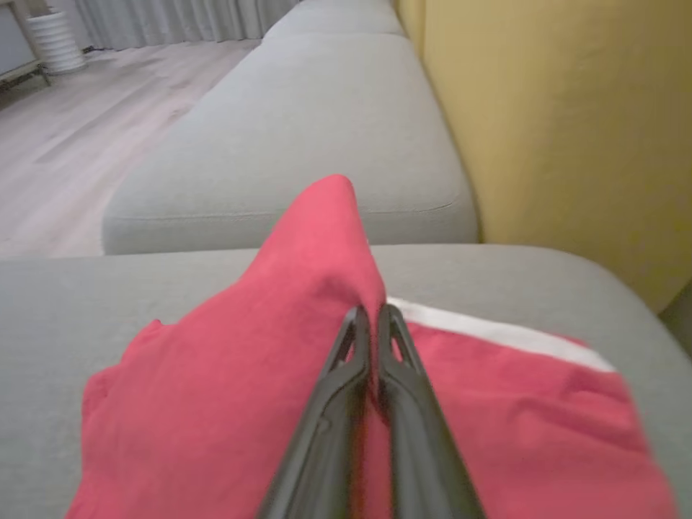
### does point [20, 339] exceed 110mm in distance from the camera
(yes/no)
Yes

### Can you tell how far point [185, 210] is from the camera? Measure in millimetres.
496mm

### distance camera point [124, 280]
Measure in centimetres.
34.2cm

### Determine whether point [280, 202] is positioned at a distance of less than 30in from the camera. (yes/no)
Yes

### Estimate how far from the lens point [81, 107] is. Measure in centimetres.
200.8cm

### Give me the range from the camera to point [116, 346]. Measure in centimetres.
26.9cm

